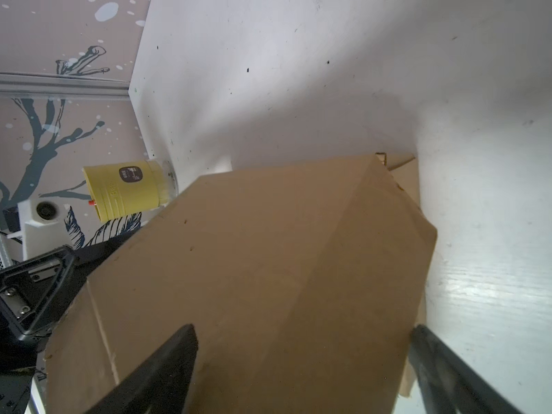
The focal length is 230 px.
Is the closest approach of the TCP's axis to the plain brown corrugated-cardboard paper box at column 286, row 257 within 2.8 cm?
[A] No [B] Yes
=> B
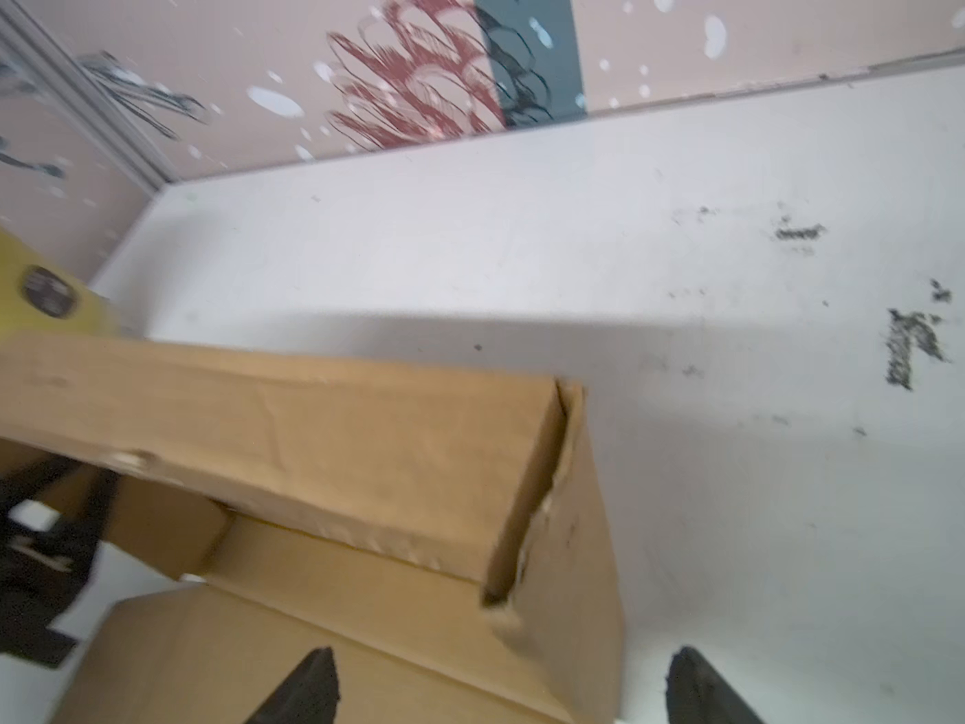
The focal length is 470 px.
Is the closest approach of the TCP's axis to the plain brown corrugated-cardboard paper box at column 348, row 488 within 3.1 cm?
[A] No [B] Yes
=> A
